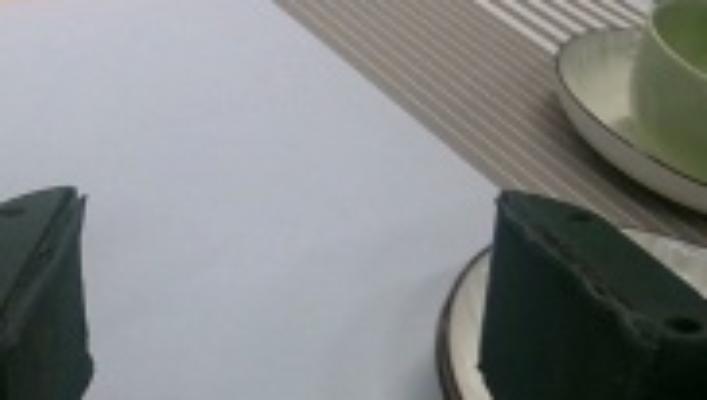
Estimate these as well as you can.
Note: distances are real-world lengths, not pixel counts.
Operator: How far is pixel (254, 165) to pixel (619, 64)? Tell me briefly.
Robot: Straight line: 10.3 inches.
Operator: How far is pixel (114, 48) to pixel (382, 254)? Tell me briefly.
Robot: Straight line: 7.9 inches.
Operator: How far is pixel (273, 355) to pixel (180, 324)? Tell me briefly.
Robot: Straight line: 1.5 inches.
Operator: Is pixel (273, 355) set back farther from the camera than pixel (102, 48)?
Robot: No
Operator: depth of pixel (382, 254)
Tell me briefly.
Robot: 14.9 inches from the camera.
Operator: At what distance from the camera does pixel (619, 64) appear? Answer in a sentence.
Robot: I'd estimate 21.7 inches.
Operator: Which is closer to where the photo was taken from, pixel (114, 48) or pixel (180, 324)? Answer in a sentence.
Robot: Pixel (180, 324) is the nearer one.
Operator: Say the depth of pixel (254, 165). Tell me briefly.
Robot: Estimated at 16.1 inches.
